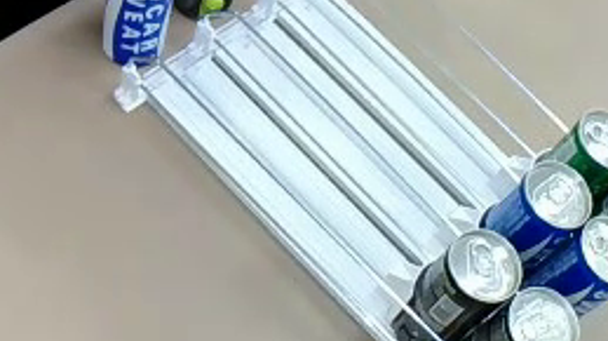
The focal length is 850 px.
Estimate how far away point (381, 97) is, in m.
0.726
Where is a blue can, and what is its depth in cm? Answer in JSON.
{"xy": [550, 205], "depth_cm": 56.0}
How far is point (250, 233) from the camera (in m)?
0.639
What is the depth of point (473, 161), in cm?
72.9
